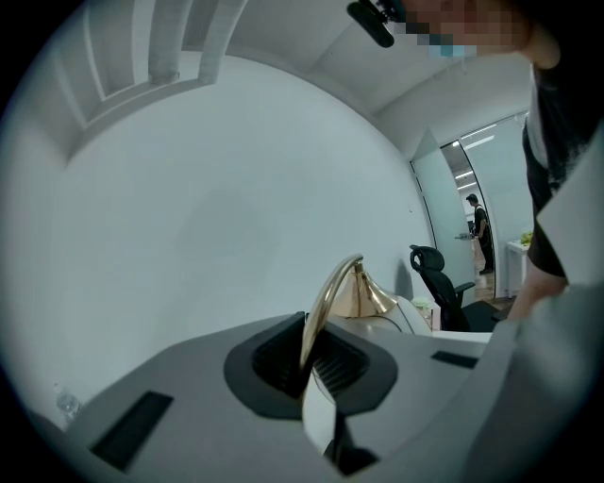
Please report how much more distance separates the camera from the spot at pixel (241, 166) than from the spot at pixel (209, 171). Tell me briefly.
The spot at pixel (241, 166) is farther by 55 mm.
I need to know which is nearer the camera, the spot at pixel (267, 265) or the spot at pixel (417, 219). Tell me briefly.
Going with the spot at pixel (267, 265).
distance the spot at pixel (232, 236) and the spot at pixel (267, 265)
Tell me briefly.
roughly 132 mm
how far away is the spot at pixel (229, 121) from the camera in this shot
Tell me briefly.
414 mm or so.
